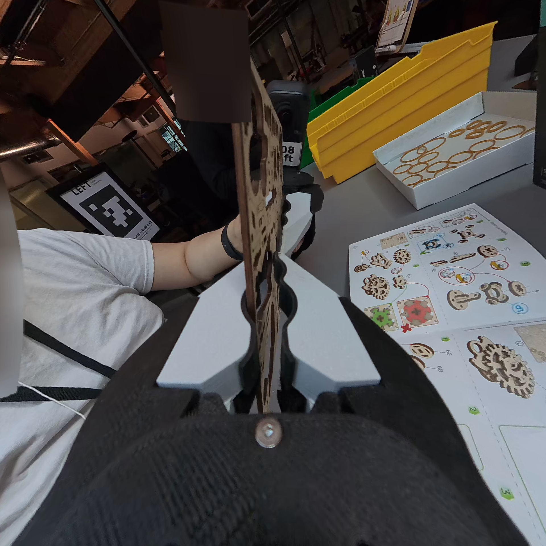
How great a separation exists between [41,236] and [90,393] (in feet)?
0.866

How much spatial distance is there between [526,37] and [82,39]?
5985 mm

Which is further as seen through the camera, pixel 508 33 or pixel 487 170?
pixel 508 33

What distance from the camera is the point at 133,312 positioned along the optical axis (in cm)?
38.6

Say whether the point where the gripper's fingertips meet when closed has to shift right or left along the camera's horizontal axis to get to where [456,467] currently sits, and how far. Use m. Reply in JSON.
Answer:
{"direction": "right", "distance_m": 0.040}

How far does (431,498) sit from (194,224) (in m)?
3.098

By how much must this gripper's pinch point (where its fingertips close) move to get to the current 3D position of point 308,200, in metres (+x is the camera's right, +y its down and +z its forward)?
(0.036, -0.058, 0.074)

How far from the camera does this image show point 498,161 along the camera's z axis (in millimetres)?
253

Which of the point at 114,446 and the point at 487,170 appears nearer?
the point at 114,446

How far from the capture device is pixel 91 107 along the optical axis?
4.457m

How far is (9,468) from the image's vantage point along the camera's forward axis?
0.741 ft

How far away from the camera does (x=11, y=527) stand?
8.71 inches

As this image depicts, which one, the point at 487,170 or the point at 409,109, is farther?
the point at 409,109

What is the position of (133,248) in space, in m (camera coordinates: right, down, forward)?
(-0.262, -0.045, 0.431)

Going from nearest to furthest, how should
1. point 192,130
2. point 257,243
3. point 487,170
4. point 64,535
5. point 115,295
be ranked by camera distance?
point 64,535 < point 257,243 < point 487,170 < point 115,295 < point 192,130

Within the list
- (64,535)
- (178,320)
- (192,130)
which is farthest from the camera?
(192,130)

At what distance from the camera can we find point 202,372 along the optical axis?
67 millimetres

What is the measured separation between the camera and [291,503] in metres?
0.041

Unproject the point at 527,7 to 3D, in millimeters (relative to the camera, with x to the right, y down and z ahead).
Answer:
(2237, -2337, 2017)

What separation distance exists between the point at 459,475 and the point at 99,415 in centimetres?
8.2

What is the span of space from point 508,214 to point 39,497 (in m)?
0.548

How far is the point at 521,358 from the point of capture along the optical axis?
146 mm

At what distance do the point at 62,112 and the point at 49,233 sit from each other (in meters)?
6.441

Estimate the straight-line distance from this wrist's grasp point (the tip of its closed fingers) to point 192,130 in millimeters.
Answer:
1058

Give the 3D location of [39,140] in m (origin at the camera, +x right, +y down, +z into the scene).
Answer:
(-4.860, -2.773, 4.778)

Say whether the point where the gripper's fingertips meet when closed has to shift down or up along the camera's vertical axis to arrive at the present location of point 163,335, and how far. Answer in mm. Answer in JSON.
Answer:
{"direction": "down", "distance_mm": 35}

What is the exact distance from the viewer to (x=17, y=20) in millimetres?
2725
